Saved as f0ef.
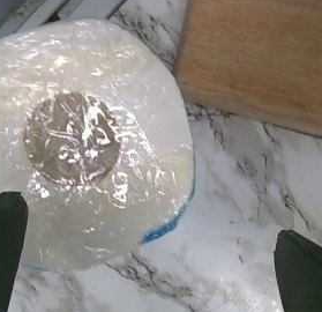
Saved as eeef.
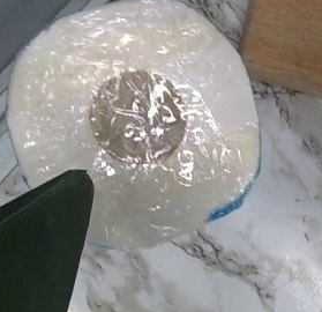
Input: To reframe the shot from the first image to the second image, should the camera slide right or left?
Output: left
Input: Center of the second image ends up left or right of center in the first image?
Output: left
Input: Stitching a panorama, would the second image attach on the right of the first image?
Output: no
